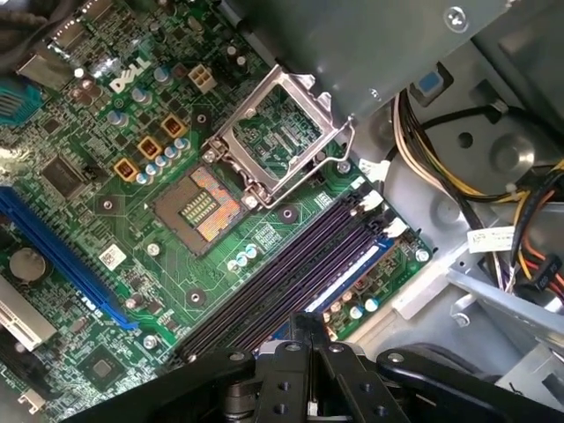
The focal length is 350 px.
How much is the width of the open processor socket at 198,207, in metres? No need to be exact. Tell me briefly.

Edge to edge, the open processor socket at 198,207 spans 0.04 m.

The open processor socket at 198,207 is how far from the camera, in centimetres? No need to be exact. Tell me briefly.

The distance from the camera to the open processor socket at 198,207 is 21 cm.

